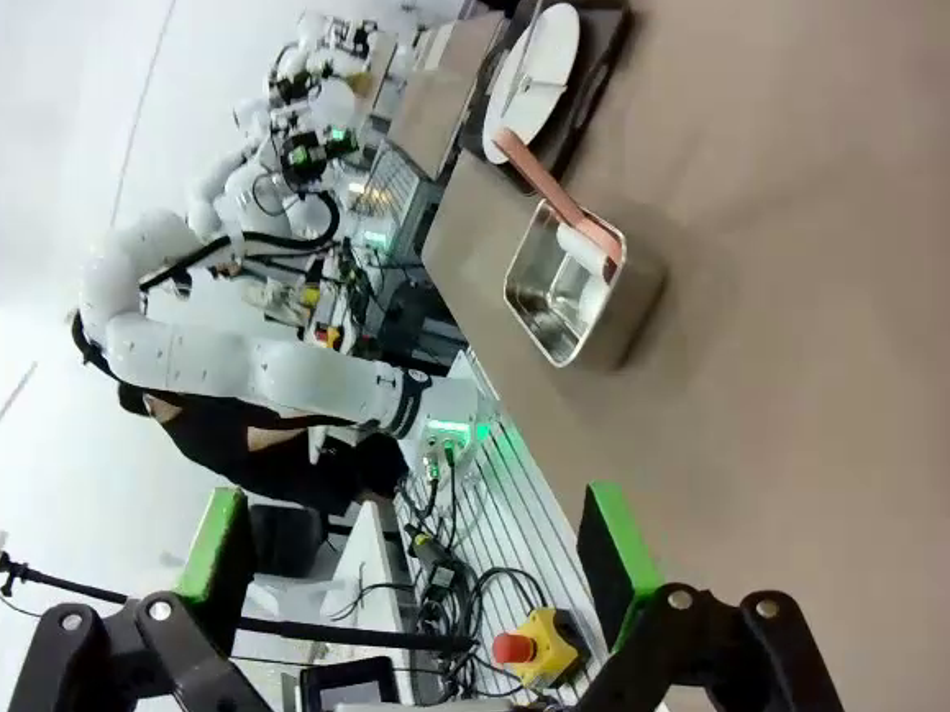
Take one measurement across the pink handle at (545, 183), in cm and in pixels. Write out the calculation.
Physical size ≈ 14.5 cm
Edges: (496, 134), (620, 260)
Size in pixels = √((620 - 496)² + (260 - 134)²) = 177 px
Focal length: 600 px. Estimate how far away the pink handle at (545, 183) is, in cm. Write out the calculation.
Distance = focal length · physical size / size in pixels = 600 · 14.5 / 177 = 49.2 cm
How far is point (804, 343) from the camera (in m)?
0.331
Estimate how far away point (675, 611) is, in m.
0.091
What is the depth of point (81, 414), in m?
3.317
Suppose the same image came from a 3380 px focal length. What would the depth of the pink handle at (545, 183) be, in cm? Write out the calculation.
Distance = focal length · physical size / size in pixels = 3380 · 14.5 / 177 = 276.9 cm
